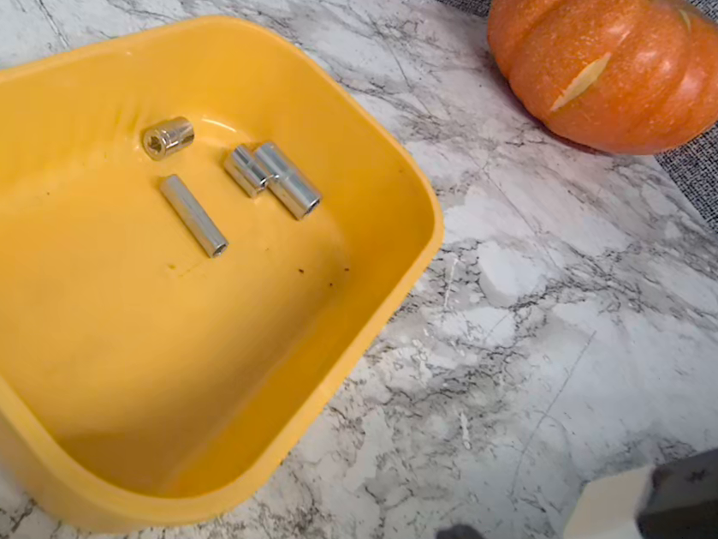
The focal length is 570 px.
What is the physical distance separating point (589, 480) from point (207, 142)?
10.40 inches

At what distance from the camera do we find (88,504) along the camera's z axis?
0.137m

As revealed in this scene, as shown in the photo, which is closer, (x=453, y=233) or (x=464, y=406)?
(x=464, y=406)

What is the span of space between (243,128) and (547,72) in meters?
0.324

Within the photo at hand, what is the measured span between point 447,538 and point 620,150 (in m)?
0.561

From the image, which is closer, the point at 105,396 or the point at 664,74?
the point at 105,396

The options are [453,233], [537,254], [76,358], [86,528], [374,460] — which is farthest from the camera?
[537,254]

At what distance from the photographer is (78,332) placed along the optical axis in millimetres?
209

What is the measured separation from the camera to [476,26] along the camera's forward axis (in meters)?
0.660

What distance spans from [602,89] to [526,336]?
0.815ft

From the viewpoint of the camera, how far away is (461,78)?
0.562 meters

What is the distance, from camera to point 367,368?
300 millimetres

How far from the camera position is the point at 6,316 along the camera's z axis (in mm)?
193

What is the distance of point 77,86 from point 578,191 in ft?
1.494

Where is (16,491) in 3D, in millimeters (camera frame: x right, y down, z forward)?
(-111, 70, 172)

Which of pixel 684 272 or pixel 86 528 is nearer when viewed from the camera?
pixel 86 528

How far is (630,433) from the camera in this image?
408 mm

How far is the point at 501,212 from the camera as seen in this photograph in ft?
1.526

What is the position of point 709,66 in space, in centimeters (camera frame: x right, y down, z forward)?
(27.3, -15.9, 55.9)

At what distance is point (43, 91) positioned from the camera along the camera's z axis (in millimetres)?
196

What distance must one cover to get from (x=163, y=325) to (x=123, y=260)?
33 millimetres

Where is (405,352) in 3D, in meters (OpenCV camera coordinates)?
(0.020, 0.040, 0.323)

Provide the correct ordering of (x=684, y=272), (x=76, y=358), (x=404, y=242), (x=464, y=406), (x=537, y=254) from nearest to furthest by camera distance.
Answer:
(x=76, y=358) < (x=404, y=242) < (x=464, y=406) < (x=537, y=254) < (x=684, y=272)
